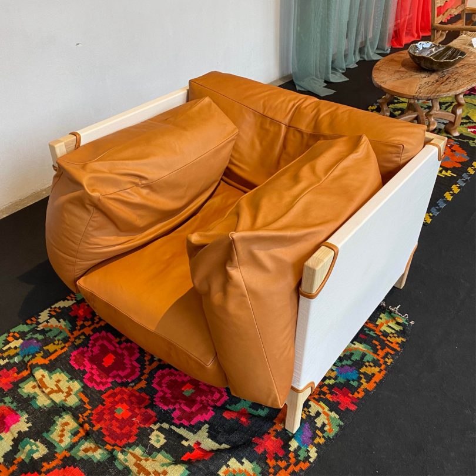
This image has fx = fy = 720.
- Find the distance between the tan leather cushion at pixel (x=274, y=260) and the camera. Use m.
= 1.97
